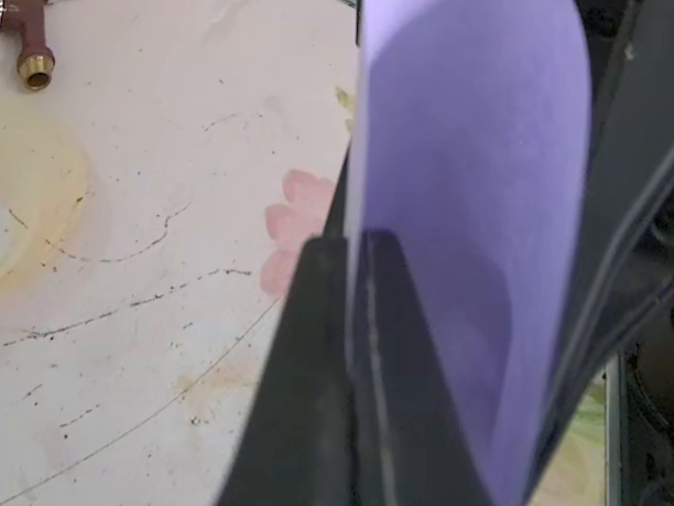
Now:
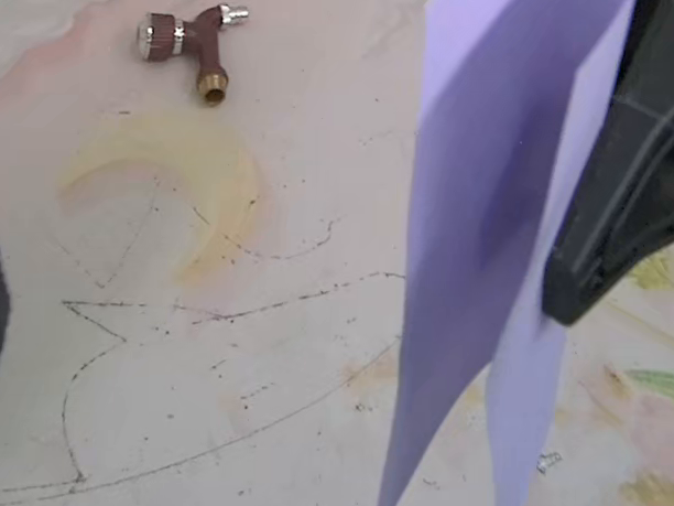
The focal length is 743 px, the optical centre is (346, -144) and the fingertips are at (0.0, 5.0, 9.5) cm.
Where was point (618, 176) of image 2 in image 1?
[588, 283]
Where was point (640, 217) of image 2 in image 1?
[602, 326]
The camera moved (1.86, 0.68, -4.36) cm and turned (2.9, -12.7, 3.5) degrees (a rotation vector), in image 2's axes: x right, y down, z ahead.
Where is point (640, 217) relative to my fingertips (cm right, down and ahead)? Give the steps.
Match in image 1: (602, 326)
Lens distortion: small
Corrected for the turn = (602, 326) rotated by (-2.9, 12.7, -3.5) degrees = (855, 417)
Parallax in x = 855 − 640 = 215 px
Pixels from centre = 855 − 346 = 509 px
Depth = (focal length × move right − pixels from centre × move ahead) ÷ parallax = (743 × 1.86 − 509 × (-4.36)) ÷ 215 = (1381.98 − (-2219.24)) ÷ 215 = 3601.22 ÷ 215 = 16.7 cm
Right of the camera ≈ 6.6 cm
Down from the camera ≈ 7.6 cm
From the fingertips = (right, down, depth) − fingertips = (6.6, 7.6, 16.7) − (0.0, 5.0, 9.5) = (6.6, 2.6, 7.2) cm
Would the fingertips close on that exact spot? no
